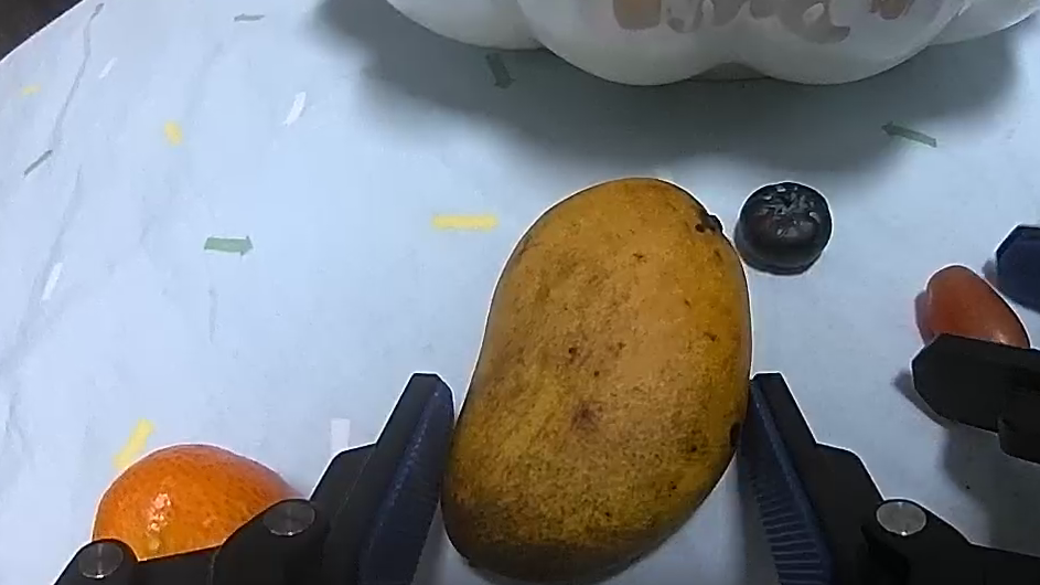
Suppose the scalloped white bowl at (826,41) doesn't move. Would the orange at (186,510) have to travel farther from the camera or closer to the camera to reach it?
farther
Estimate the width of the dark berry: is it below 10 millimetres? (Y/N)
N
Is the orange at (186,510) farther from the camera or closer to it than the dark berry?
closer
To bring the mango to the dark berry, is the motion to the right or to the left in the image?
right
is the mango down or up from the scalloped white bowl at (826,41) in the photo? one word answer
down
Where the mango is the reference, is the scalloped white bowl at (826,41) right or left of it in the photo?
right
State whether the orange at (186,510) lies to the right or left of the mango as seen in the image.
left
